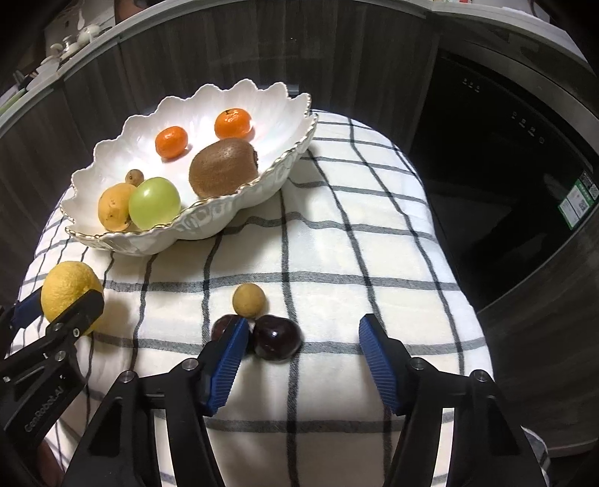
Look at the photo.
the small yellow fruit at [248, 296] width (real) ... 2.1 cm.
camera range to the dark cherry at [277, 337] ... 12.5 cm.
depth of the kiwi at [227, 165] ... 16.6 cm.
